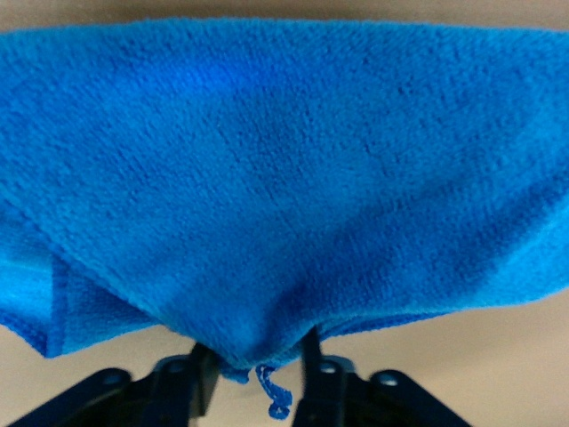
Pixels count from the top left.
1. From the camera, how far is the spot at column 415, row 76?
0.094 m
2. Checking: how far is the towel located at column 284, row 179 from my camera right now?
0.104 m
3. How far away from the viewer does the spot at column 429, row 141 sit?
0.101 m
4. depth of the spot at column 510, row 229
0.106 m
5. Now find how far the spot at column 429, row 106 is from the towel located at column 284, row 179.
0.046 m
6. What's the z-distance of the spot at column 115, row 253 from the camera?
0.102 m
